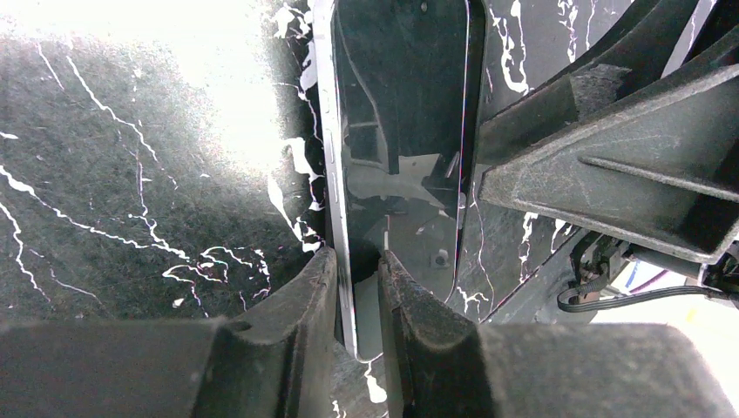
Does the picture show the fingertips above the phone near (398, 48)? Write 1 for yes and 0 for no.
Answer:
0
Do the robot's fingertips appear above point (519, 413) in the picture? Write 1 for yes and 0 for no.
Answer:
1
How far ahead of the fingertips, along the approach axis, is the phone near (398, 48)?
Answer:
4.4 cm
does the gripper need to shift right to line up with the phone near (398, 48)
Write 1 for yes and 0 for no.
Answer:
1
